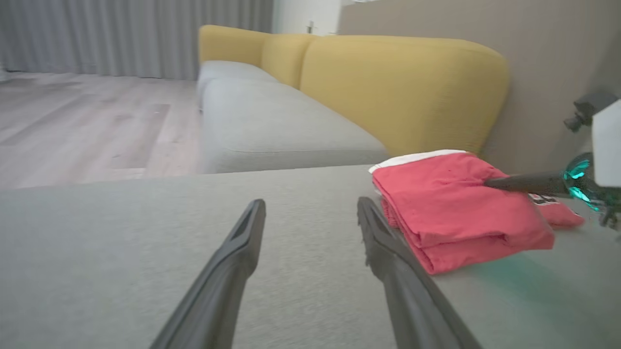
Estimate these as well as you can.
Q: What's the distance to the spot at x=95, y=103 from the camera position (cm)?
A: 182.9 centimeters
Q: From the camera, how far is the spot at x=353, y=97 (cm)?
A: 104.2 centimeters
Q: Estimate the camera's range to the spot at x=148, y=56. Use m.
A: 2.955 meters
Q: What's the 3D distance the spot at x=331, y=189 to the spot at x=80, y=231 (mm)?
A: 320 millimeters
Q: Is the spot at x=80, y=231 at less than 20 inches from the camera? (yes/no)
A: yes
